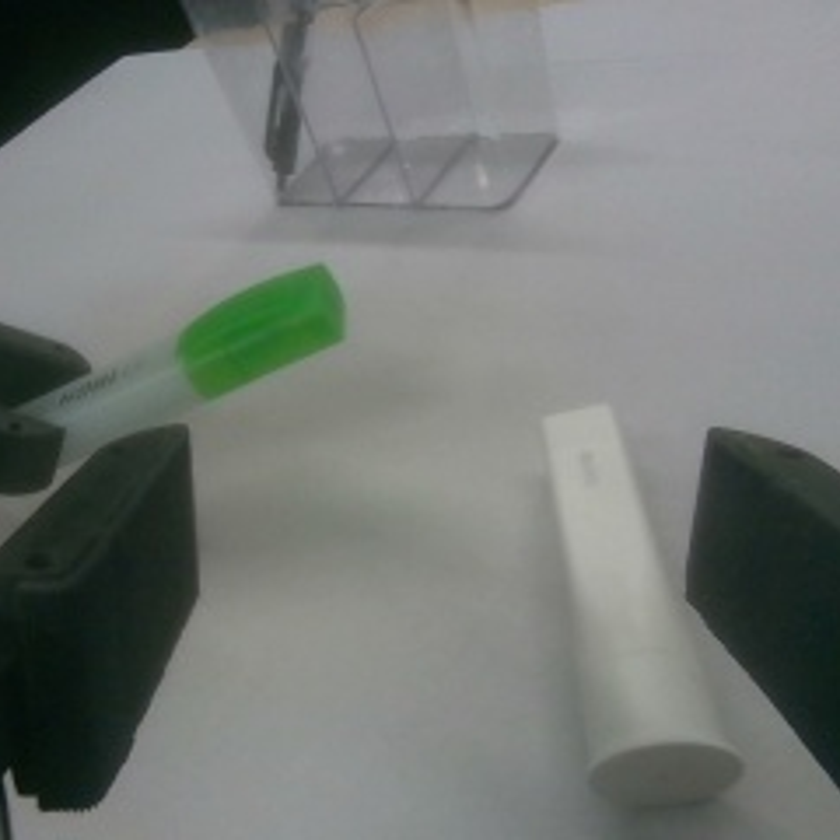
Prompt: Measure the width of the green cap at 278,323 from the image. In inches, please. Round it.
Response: About 1 in.

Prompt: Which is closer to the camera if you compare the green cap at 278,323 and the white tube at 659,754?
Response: The white tube.

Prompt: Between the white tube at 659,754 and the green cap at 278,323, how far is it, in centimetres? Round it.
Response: About 12 cm.

